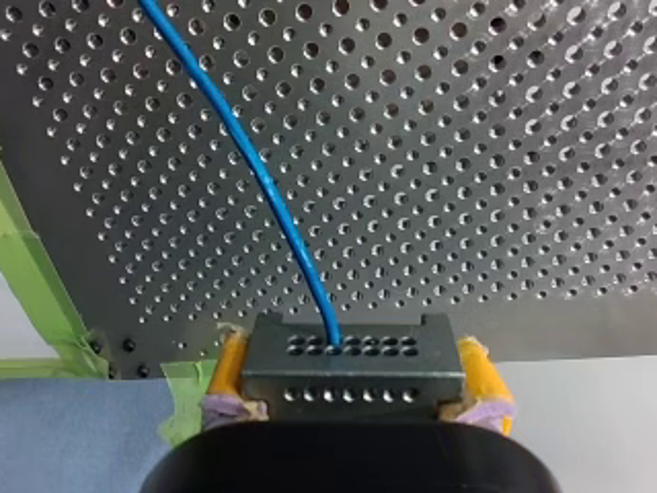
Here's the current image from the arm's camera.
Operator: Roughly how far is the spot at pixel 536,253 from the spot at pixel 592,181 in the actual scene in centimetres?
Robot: About 6 centimetres.
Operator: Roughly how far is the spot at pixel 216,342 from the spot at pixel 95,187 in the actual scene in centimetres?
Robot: About 15 centimetres.
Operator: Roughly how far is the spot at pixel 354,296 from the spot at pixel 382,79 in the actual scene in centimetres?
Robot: About 16 centimetres.
